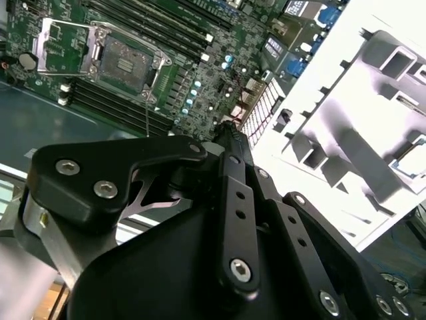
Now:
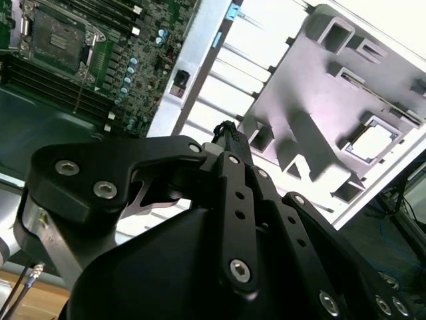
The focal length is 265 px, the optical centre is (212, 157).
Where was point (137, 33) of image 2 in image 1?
[206, 59]
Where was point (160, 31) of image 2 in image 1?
[227, 57]
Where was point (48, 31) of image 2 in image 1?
[117, 55]
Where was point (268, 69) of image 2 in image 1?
[321, 90]
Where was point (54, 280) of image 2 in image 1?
hidden
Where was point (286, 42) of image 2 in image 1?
[341, 65]
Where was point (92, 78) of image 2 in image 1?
[154, 99]
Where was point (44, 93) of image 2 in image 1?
[105, 112]
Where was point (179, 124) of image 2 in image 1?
hidden
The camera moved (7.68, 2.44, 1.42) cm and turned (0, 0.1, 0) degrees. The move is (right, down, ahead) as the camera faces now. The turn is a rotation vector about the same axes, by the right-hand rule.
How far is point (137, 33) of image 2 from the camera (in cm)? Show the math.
Match in image 1: (206, 59)
Lens distortion: small
With the camera's turn undone = (206, 59) rotated by (0, -0.1, 0) degrees = (206, 59)
Disparity in x = 206 - 137 = 69 px
Pixels from centre = 206 - 212 = -6 px
Depth = (focal length · move right - pixels from centre · move ahead) / disparity = (265 · 7.68 - (-6) · 1.42) / 69 = (2035.2 - (-8.52)) / 69 = 2043.72 / 69 = 29.6 cm
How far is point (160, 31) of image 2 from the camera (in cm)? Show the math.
Match in image 1: (227, 57)
Lens distortion: small
With the camera's turn undone = (227, 57) rotated by (0, -0.1, 0) degrees = (227, 57)
Disparity in x = 227 - 160 = 67 px
Pixels from centre = 227 - 212 = 15 px
Depth = (focal length · move right - pixels from centre · move ahead) / disparity = (265 · 7.68 - 15 · 1.42) / 67 = (2035.2 - 21.3) / 67 = 2013.9 / 67 = 30.1 cm
